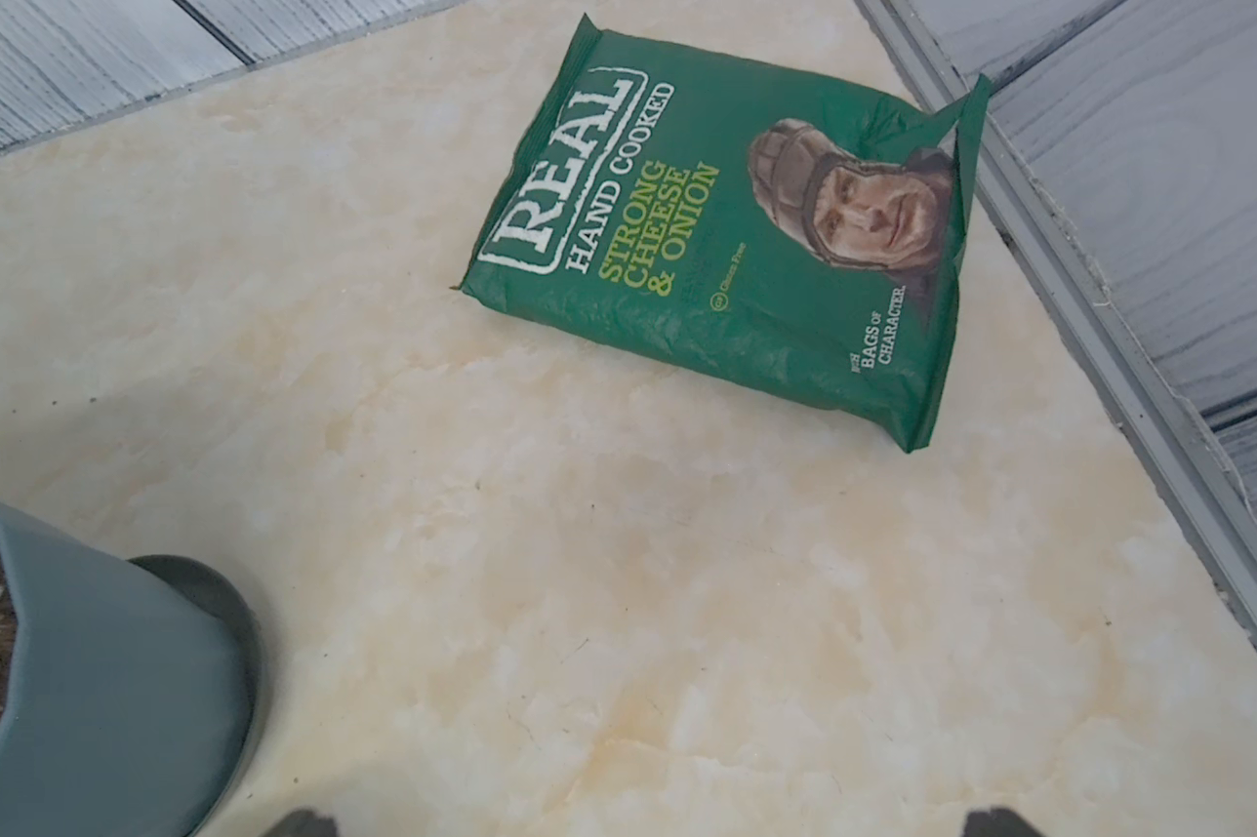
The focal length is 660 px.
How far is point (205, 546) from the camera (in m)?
0.320
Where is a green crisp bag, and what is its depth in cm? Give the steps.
Location: (727, 220)
Edge pixels: (531, 123), (958, 268)
Size in the image = √((958 - 531)² + (268 - 123)²) = 451 px
Physical size ≈ 24.3 cm
Depth = focal length · physical size / size in the image = 660 · 24.3 / 451 = 35.6 cm
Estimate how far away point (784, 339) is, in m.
0.301
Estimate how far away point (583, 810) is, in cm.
26.1
